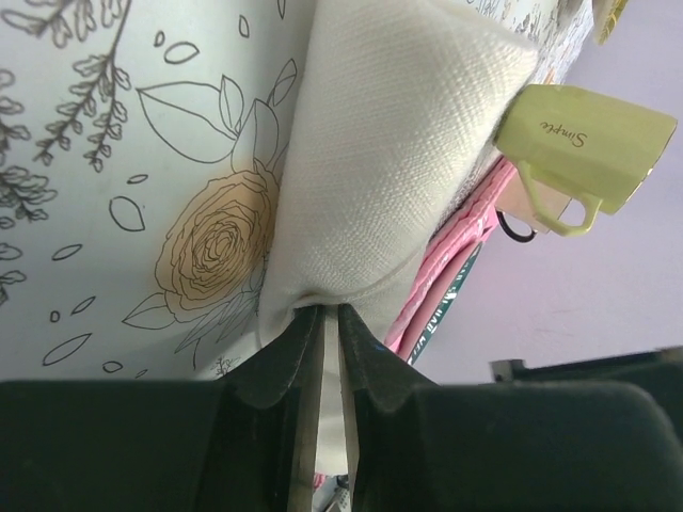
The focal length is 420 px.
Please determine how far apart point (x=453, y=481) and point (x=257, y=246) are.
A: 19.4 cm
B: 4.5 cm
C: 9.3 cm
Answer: C
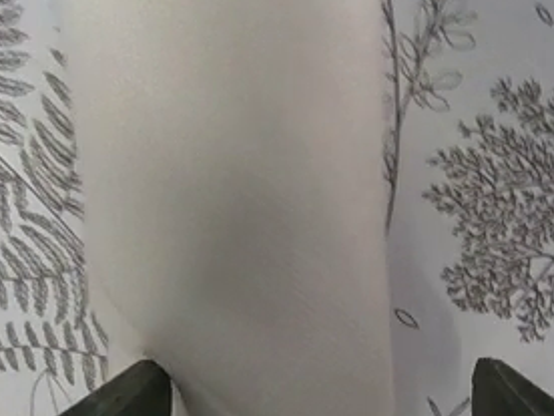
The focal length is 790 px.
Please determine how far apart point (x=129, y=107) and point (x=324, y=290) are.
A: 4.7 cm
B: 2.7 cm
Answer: A
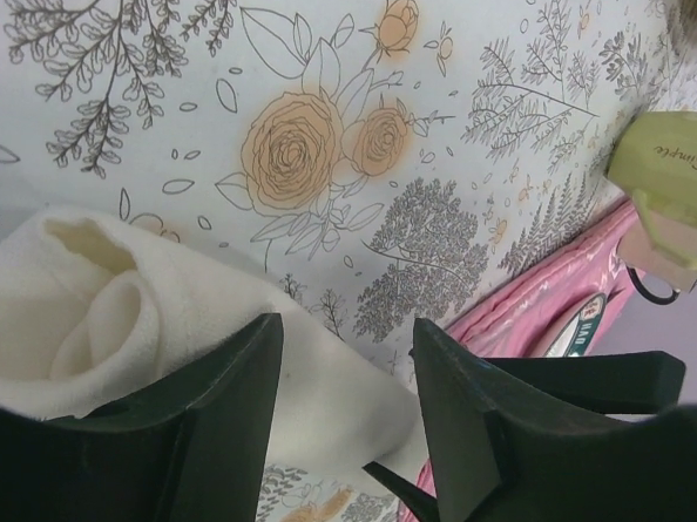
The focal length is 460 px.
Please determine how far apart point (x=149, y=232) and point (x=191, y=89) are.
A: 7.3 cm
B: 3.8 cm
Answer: B
